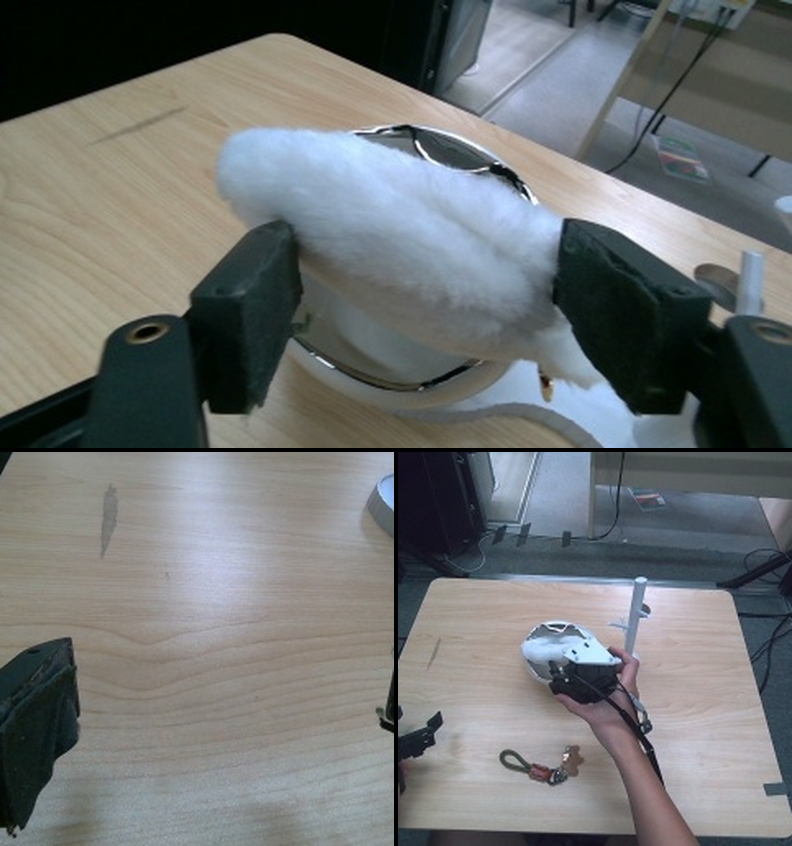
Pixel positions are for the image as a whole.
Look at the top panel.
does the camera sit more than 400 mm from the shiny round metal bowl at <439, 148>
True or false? false
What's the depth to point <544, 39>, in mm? About 2442 mm.
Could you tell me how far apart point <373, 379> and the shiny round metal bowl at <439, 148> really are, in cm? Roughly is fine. Estimated: 11 cm.
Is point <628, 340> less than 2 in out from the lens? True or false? false
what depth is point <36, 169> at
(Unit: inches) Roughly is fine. Close to 12 in.
